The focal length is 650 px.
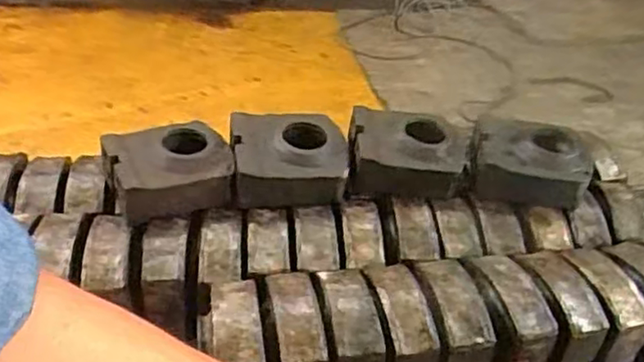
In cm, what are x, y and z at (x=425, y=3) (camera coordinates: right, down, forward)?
(36.0, -61.5, 226.3)

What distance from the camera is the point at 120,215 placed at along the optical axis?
1054 millimetres

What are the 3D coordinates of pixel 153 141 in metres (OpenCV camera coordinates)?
(-0.270, -0.064, 1.045)

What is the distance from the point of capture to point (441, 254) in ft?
3.302

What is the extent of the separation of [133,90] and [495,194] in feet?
3.468

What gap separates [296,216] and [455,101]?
88.1cm

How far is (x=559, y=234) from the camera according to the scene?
3.434ft

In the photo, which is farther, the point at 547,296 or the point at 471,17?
the point at 471,17

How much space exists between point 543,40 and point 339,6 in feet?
2.247

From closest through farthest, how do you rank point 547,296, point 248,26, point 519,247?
point 547,296
point 519,247
point 248,26

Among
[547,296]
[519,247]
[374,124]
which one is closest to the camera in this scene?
[547,296]

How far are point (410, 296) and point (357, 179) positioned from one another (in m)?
0.238

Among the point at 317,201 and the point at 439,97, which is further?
the point at 439,97

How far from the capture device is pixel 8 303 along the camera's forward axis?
9.95 inches

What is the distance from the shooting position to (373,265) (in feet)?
3.212

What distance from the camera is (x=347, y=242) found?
1025 mm

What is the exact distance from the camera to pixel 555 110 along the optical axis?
68.41 inches

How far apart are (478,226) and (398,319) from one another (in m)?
0.250

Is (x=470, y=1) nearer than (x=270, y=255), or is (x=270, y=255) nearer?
(x=270, y=255)

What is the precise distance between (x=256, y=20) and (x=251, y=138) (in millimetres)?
1082

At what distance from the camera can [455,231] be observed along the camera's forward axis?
103.4 cm

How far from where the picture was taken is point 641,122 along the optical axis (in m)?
1.726

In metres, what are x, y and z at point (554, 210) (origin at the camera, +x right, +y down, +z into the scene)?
(0.382, 0.048, 1.072)
